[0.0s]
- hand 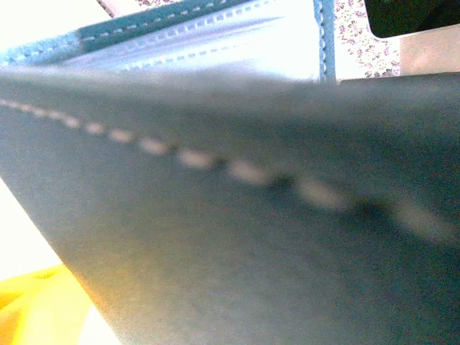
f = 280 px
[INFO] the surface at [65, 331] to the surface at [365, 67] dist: 0.644 m
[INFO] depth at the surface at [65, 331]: 0.082 m
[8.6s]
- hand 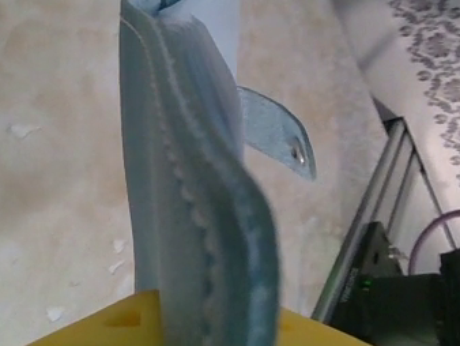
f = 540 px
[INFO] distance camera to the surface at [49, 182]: 0.232 m
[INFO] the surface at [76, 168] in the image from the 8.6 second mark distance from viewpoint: 0.246 m
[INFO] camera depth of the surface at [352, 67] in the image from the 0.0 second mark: 0.574 m
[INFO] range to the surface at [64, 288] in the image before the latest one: 0.083 m
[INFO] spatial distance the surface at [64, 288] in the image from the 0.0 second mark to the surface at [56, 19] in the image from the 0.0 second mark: 0.508 m
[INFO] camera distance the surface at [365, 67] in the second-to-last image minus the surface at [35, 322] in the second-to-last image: 0.499 m
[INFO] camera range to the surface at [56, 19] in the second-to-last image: 0.445 m
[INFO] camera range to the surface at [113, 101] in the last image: 0.274 m
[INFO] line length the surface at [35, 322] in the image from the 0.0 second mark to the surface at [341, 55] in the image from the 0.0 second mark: 0.642 m
